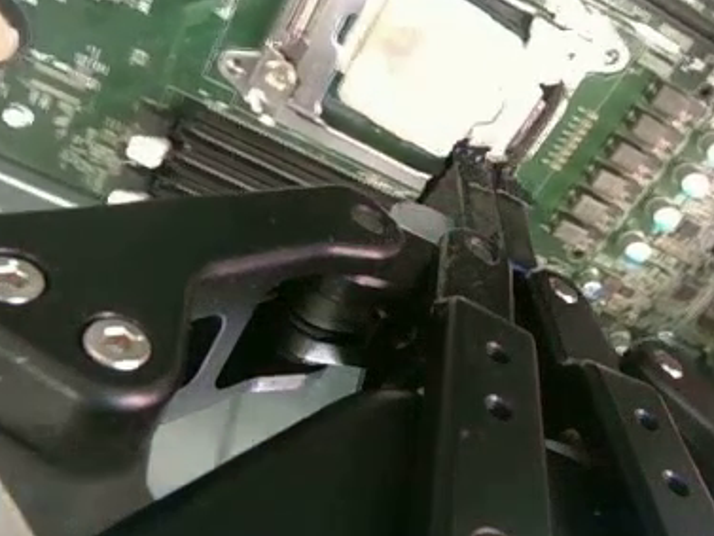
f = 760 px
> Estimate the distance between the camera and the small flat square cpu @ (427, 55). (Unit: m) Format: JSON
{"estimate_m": 0.205}
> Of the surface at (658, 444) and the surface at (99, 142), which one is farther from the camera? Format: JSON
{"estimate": "surface at (99, 142)"}
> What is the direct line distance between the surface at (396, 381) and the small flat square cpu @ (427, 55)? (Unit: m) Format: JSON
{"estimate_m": 0.127}
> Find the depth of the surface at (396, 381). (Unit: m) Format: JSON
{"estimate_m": 0.103}
